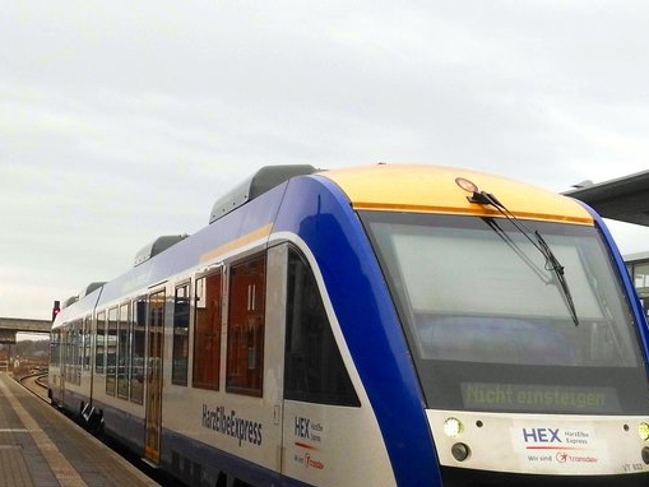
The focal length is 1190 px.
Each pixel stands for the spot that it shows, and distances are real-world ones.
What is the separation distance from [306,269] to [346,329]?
85 centimetres

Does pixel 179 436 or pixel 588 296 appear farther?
pixel 179 436

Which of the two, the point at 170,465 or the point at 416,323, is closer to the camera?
the point at 416,323

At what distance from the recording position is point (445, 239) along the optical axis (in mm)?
7452

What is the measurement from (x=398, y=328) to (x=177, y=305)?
619 centimetres

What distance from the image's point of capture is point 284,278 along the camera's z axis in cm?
828

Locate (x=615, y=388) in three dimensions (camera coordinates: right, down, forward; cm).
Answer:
(171, 85, 694)

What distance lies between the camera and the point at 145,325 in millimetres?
15111

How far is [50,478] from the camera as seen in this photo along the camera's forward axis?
47.3 feet

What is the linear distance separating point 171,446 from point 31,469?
12.9 feet

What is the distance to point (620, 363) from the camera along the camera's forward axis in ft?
23.3

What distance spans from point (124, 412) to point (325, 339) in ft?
33.6

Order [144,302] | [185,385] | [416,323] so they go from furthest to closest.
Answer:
[144,302], [185,385], [416,323]

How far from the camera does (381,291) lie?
6.98 m

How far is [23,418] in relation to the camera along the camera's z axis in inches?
1125

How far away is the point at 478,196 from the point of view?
25.4ft

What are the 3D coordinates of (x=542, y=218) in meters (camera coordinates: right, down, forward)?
(1.42, -0.16, 7.78)

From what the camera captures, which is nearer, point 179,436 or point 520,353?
point 520,353

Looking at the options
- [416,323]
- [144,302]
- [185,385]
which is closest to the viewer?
[416,323]

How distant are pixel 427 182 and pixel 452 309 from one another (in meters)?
1.09

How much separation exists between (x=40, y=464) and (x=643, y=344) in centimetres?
1105

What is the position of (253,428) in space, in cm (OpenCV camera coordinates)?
(-53, 138, 883)

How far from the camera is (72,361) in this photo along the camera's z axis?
2823 cm
